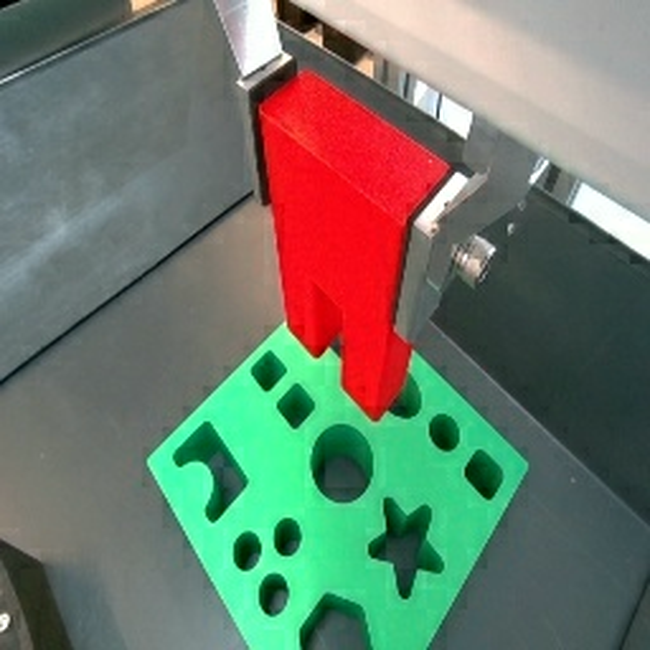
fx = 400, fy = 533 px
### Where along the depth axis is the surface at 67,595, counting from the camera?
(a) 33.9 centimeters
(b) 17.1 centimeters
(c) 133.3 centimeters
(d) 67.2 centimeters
a

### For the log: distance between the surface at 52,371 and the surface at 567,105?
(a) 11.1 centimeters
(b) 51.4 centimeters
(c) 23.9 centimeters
b

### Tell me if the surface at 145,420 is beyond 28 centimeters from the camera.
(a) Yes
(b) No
a

